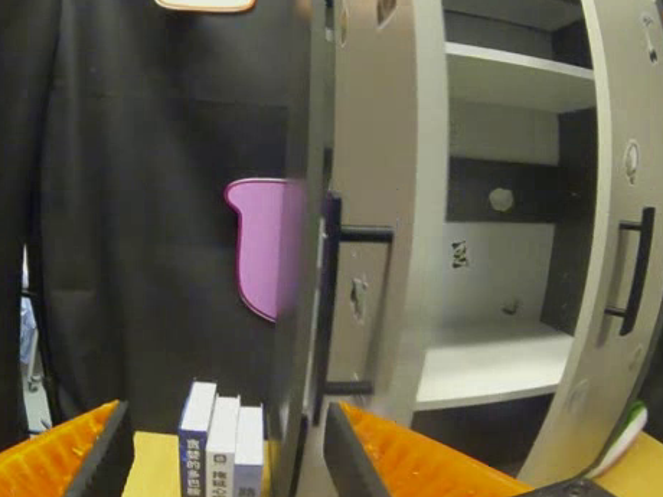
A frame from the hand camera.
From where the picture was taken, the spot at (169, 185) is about 723 mm away.
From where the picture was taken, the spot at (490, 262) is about 782 mm away.
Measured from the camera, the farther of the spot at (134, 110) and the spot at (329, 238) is the spot at (134, 110).
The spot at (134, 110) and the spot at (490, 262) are 676 mm apart.
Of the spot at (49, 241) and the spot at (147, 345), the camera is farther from the spot at (147, 345).
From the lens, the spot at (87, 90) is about 628 mm away.
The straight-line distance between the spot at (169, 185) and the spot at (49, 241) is 229 mm.
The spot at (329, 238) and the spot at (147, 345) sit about 658 mm from each other.
